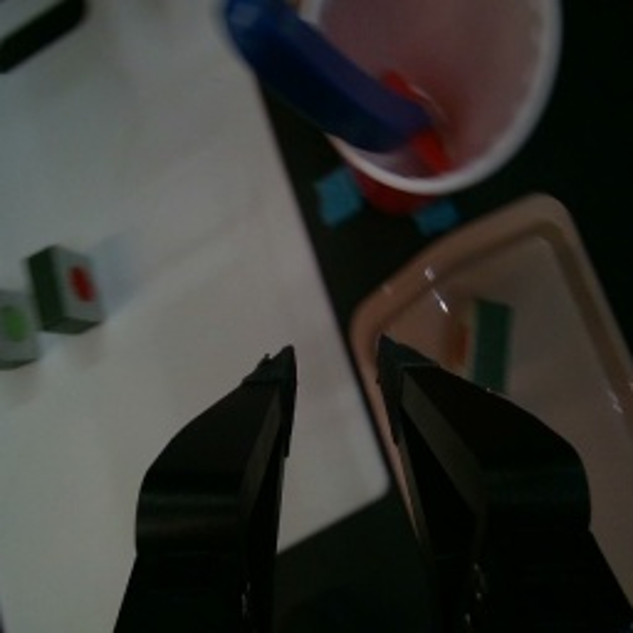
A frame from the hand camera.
- What distance is the pink plate at (520, 310) from the camera at?
- 24.2 cm.
- Compared with the cup at (433, 87), is the surface at (278, 75) farther from the camera? Write 1 for yes and 0 for no.
- 0
- Could you estimate how far the surface at (569, 137) is from the camera?
- 24.6 cm.
- which is deeper the surface at (483, 367) or the surface at (433, 414)
- The surface at (483, 367).
- Check if the surface at (421, 604) is closer to camera than the surface at (144, 597). Write 1 for yes and 0 for no.
- 0
